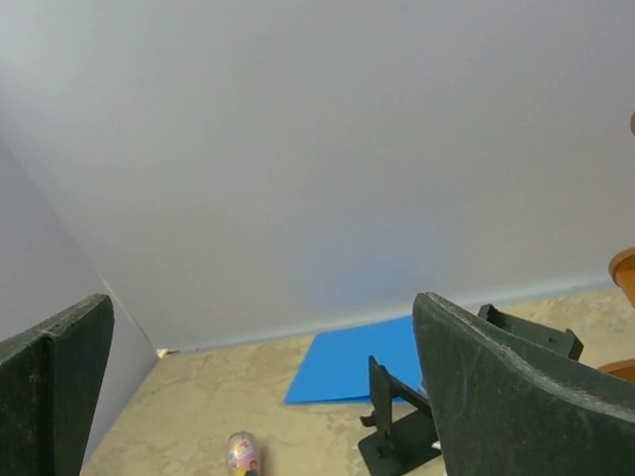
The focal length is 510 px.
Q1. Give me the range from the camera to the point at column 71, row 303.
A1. 95.7 centimetres.

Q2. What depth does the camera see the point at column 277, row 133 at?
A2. 74.8 centimetres.

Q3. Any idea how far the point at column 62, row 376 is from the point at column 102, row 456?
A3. 89.7 centimetres.

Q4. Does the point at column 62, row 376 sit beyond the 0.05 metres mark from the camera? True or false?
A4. True.

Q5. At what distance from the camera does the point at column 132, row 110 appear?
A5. 79.7 centimetres.

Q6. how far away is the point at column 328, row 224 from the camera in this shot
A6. 81.0 centimetres.

